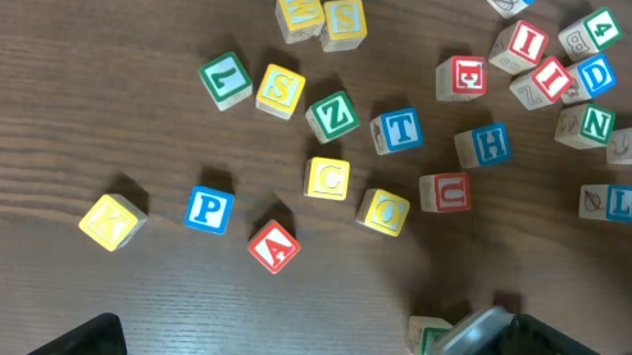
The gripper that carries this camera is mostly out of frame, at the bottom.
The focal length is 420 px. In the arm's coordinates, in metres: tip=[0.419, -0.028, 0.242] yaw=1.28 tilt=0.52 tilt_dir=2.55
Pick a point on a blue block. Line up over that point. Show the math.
Blue block: at (209, 204)
Spot straight below the gripper: (260, 247)
Offset right in the picture ≈ -0.039 m
Offset up in the picture ≈ 0.031 m
Picture right, in the arm's axes = (cos(yaw), sin(yaw)) = (cos(1.28), sin(1.28)) = (0.287, 0.958)
Picture up, in the arm's axes = (-sin(yaw), cos(yaw)) = (-0.958, 0.287)
Move = offset right × picture right + offset up × picture up = -0.039 × (0.287, 0.958) + 0.031 × (-0.958, 0.287) = (-0.041, -0.028) m
New position = tip + move = (0.419, -0.028) + (-0.041, -0.028) = (0.378, -0.056) m
Length of the move = √((-0.041)² + (-0.028)²) = 0.050 m
Lined up already (within 0.02 m)? 0.050 ≥ 0.02, so no
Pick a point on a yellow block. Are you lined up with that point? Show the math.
Yellow block: at (328, 173)
Spot straight below the gripper: (260, 247)
Offset right in the picture ≈ 0.050 m
Offset up in the picture ≈ 0.056 m
Picture right, in the arm's axes = (cos(yaw), sin(yaw)) = (cos(1.28), sin(1.28)) = (0.287, 0.958)
Picture up, in the arm's axes = (-sin(yaw), cos(yaw)) = (-0.958, 0.287)
Move = offset right × picture right + offset up × picture up = 0.050 × (0.287, 0.958) + 0.056 × (-0.958, 0.287) = (-0.039, 0.064) m
New position = tip + move = (0.419, -0.028) + (-0.039, 0.064) = (0.380, 0.036) m
Length of the move = √((-0.039)² + 0.064²) = 0.075 m
Lined up (within 0.02 m)? 0.075 ≥ 0.02, so no
